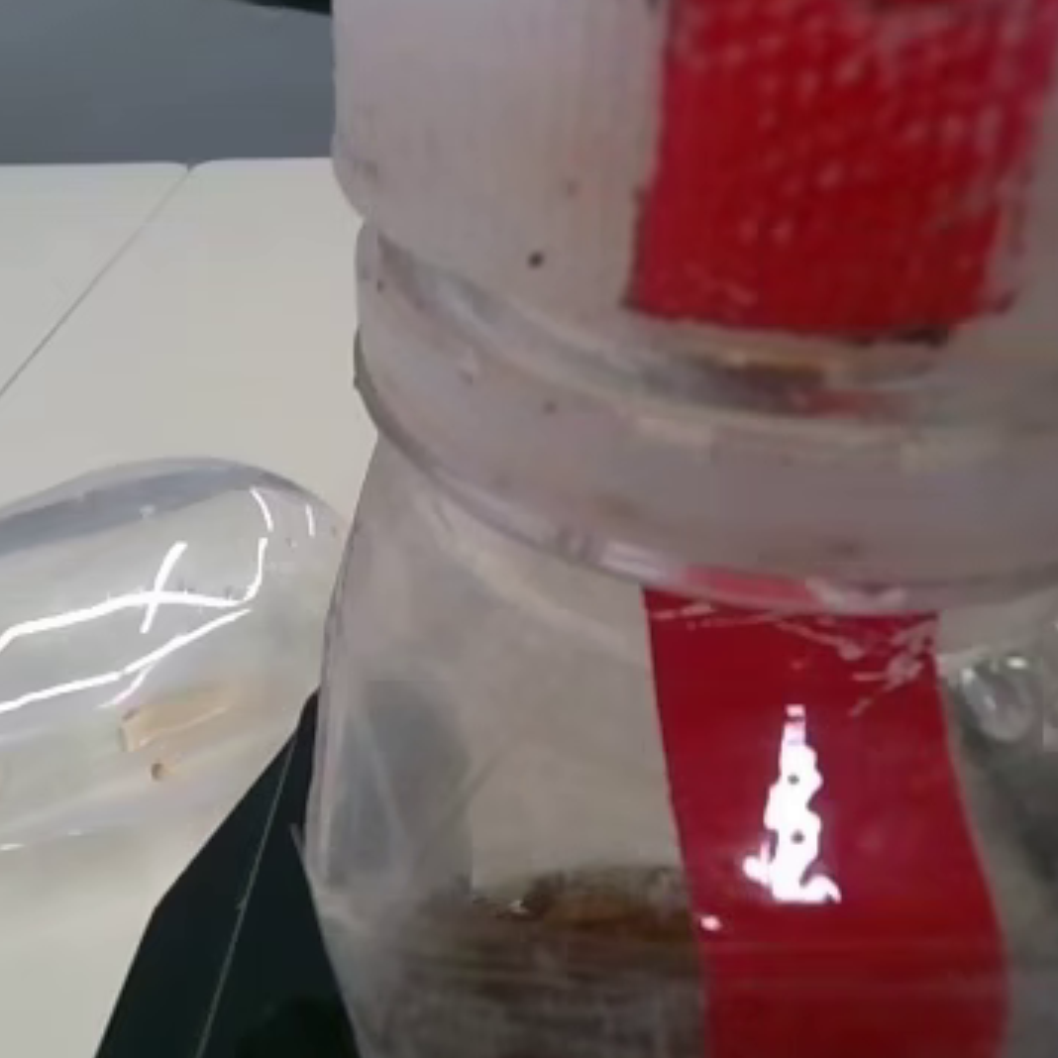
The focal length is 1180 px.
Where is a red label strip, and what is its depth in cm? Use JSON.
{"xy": [875, 4], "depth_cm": 7.6}
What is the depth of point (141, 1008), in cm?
6.2
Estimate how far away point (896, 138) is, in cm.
8.1
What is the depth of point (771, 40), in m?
0.077
